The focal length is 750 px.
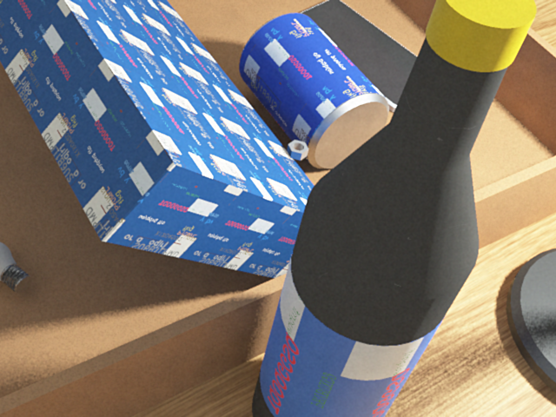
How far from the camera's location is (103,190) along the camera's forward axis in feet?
1.22

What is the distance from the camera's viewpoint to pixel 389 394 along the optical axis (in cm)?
37.6

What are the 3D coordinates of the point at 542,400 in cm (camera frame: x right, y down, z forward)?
(17.2, 12.4, 49.3)

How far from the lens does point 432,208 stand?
0.28 m

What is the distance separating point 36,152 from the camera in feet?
1.84

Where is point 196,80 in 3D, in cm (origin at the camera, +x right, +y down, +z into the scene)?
(-5.4, -8.5, 50.1)

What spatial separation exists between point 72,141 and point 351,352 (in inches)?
7.07

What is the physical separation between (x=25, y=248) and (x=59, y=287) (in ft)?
0.13

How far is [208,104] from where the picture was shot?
47.7cm

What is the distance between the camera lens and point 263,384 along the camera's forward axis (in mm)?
418

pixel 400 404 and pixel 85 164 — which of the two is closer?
pixel 85 164

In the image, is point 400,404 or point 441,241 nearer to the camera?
point 441,241

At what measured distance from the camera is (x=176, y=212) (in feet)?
1.25

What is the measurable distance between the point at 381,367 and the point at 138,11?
314 mm

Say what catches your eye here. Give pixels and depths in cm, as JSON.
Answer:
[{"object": "bulb", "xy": [0, 266], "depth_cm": 47.1}, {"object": "nut", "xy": [297, 149], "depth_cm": 54.1}, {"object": "bottle", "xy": [391, 229], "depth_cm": 28.5}, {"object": "can", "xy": [312, 89], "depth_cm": 54.9}]

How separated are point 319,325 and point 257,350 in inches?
6.01

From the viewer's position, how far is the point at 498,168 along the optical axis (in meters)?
0.62
